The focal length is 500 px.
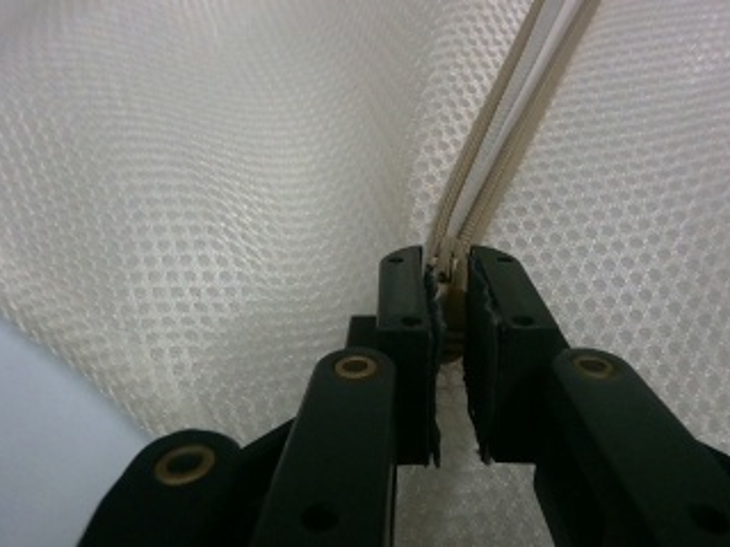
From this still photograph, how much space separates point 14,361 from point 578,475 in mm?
142

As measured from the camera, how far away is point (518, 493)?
8.6 cm

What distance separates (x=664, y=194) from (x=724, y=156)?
27 mm

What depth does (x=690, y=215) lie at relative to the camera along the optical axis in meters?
0.10

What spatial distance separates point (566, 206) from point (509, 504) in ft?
0.20

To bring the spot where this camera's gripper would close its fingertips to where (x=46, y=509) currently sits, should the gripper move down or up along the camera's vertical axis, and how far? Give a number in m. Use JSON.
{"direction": "down", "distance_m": 0.047}

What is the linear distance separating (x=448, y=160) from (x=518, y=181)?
0.02m

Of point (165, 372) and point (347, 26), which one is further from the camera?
point (347, 26)

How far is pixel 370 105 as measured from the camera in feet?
0.52

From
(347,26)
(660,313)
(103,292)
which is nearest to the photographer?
(660,313)

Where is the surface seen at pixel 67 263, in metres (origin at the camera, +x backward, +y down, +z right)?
(-0.142, -0.003, -0.082)

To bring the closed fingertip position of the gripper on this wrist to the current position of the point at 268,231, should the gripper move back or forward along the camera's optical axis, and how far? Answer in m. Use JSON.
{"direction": "forward", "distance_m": 0.036}

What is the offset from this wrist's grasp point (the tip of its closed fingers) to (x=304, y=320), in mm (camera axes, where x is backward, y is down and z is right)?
(-16, 5, -33)

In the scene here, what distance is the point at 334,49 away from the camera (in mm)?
179

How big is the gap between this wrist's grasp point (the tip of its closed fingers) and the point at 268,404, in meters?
0.05

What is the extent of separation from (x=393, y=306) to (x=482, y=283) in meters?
0.02

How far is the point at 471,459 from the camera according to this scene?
89 millimetres

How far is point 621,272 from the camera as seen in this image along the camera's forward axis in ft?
0.32

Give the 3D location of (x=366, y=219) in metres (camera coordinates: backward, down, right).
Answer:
(-0.132, -0.014, 0.001)

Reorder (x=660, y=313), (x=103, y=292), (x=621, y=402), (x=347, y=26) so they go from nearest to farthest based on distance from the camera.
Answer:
(x=621, y=402) → (x=660, y=313) → (x=103, y=292) → (x=347, y=26)

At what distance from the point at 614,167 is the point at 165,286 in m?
0.12

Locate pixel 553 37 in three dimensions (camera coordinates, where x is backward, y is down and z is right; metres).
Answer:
(-0.137, -0.067, 0.054)

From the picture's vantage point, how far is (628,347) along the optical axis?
0.10m

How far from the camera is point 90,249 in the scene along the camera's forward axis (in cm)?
14.3

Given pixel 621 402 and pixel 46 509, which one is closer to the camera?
pixel 621 402

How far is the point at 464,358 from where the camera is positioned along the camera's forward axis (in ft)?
0.31

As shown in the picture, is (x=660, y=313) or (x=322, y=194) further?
(x=322, y=194)
